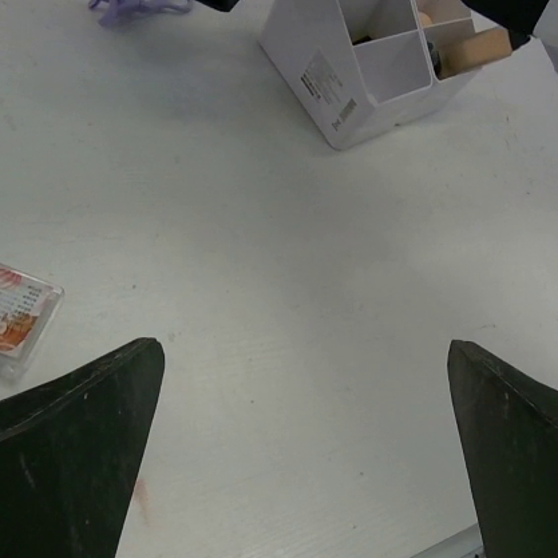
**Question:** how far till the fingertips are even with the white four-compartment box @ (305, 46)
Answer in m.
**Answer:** Close to 0.392 meters.

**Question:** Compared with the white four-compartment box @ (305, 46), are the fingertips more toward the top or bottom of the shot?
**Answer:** The fingertips are closer to the bottom edge than the white four-compartment box @ (305, 46).

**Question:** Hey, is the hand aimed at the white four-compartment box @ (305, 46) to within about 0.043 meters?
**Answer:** no

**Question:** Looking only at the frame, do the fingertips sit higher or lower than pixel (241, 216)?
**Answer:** The fingertips are lower in the frame.

